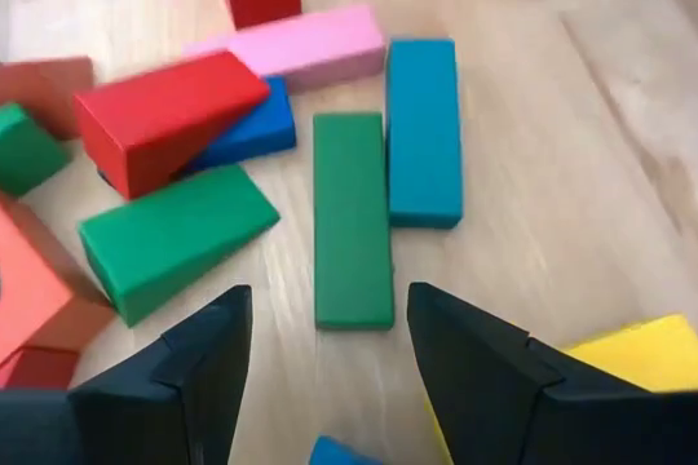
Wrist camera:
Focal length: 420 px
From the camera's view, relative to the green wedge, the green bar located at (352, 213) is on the right.
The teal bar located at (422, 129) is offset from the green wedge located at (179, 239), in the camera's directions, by 8 centimeters to the right, 4 centimeters up and 1 centimeter forward.
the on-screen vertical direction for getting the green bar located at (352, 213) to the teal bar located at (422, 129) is up
